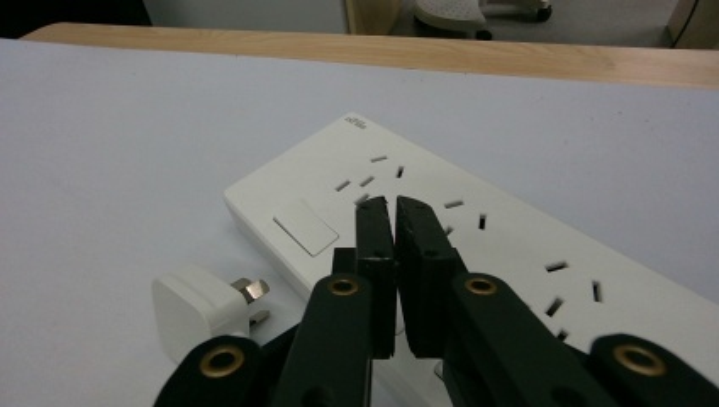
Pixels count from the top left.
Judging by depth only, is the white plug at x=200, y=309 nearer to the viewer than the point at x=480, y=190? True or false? true
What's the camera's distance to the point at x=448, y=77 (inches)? 10.4in
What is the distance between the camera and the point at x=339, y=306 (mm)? 64mm
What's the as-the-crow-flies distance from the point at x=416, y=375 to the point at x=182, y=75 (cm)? 31.0cm
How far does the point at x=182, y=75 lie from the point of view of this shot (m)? 0.314m
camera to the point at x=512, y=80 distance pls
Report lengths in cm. 25.1cm
